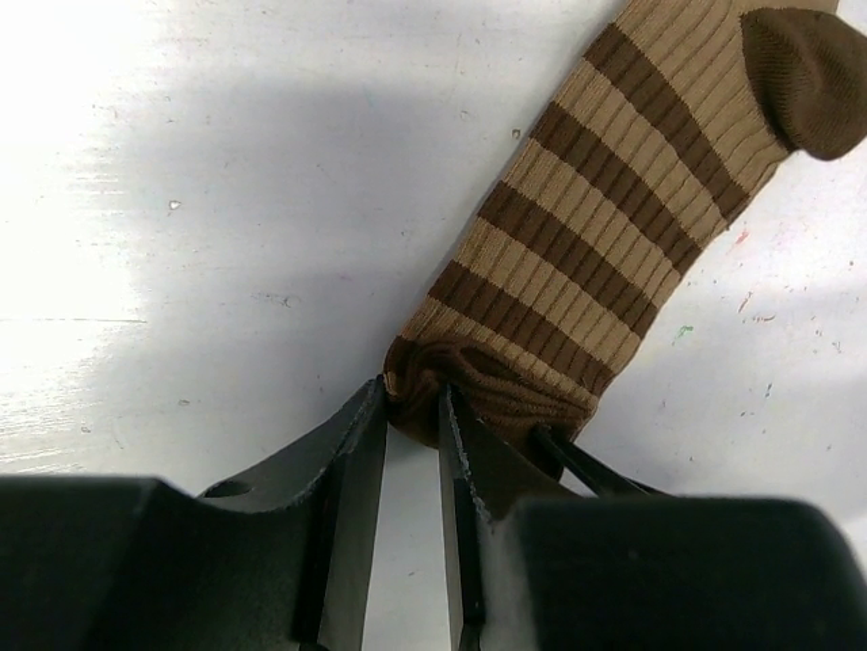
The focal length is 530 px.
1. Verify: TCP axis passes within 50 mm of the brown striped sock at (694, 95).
No
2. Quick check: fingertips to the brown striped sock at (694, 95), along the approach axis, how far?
7.2 cm
